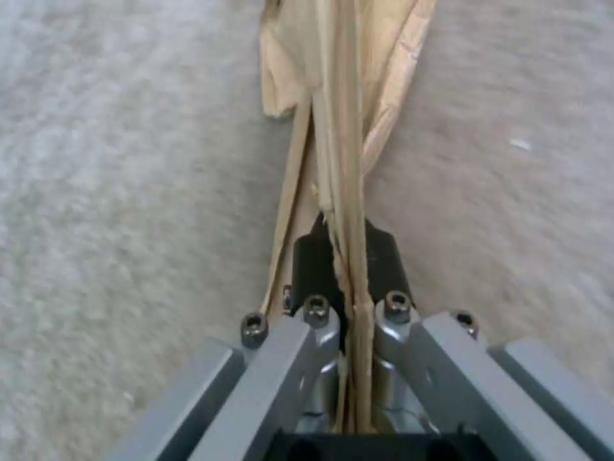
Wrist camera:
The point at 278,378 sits 69 millimeters from the camera.
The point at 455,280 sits 125 millimeters from the camera.
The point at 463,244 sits 127 millimeters from the camera.
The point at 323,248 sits 114 millimeters from the camera.
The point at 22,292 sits 126 millimeters from the camera.
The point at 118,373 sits 121 millimeters from the camera.
